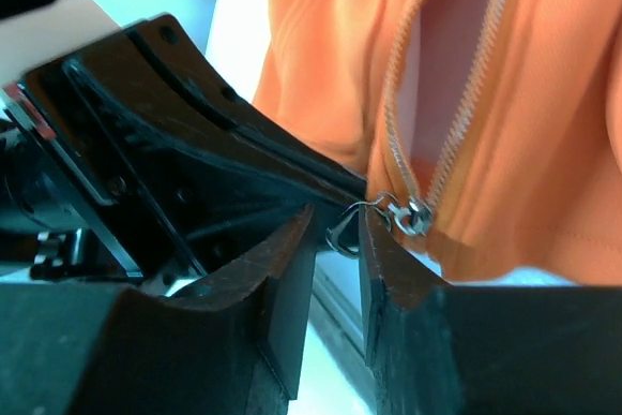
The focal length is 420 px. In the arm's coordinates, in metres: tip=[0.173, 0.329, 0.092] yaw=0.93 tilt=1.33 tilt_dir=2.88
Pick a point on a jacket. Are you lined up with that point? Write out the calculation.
Jacket: at (484, 58)
Going straight down, the gripper lands at: (341, 216)
Gap right in the picture ≈ 0.054 m
Gap up in the picture ≈ 0.044 m
Picture right, in the arm's axes = (cos(yaw), sin(yaw)) = (cos(0.93), sin(0.93)) = (0.598, 0.802)
Picture up, in the arm's axes = (-sin(yaw), cos(yaw)) = (-0.802, 0.598)
Move = gap right × picture right + gap up × picture up = 0.054 × (0.598, 0.802) + 0.044 × (-0.802, 0.598) = (-0.003, 0.070) m
New position = tip + move = (0.173, 0.329) + (-0.003, 0.070) = (0.170, 0.399) m
Distance to move = √((-0.003)² + 0.070²) = 0.070 m
Lined up (within 0.02 m)? 0.070 ≥ 0.02, so no
